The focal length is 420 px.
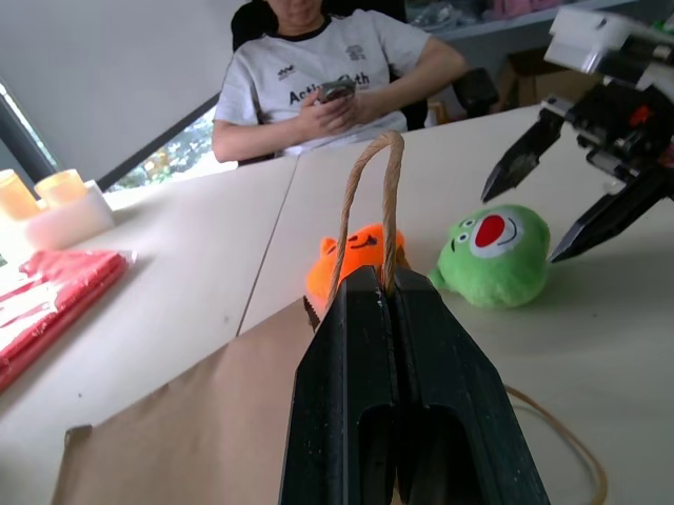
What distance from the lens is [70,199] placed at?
0.59 meters

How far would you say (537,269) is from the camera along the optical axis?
0.29m

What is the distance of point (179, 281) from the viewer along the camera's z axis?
45.1 cm

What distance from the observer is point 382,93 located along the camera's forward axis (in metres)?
0.97

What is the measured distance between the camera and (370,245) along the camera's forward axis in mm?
340

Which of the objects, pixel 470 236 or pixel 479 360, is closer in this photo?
pixel 479 360

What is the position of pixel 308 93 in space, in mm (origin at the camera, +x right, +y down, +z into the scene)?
(-76, -404, 1050)

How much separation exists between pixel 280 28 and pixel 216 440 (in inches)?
39.44

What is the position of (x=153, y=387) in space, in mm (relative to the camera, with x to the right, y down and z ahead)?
(-147, 108, 329)

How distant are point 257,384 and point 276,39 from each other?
95.8 centimetres

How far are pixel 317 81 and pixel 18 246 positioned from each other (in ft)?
2.45

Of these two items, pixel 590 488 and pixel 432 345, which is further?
pixel 590 488

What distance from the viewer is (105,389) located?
34.1 centimetres

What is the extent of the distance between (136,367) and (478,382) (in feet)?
1.18

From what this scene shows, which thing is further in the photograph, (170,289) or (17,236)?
(17,236)

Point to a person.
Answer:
(326, 74)

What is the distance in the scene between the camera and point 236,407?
0.29 m

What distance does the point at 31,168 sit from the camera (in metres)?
0.88
